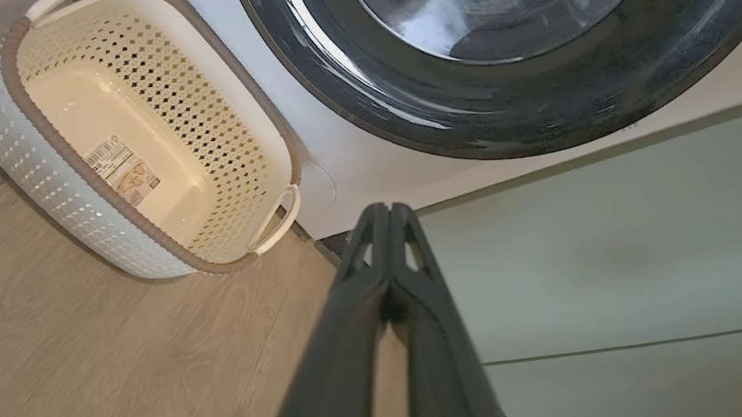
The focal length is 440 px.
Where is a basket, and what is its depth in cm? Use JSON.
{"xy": [134, 130], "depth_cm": 55.0}
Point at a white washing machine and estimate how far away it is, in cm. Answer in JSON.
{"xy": [494, 2], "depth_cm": 43.8}
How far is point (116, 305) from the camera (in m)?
0.468
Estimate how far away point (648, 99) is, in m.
0.399
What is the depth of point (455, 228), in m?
0.631
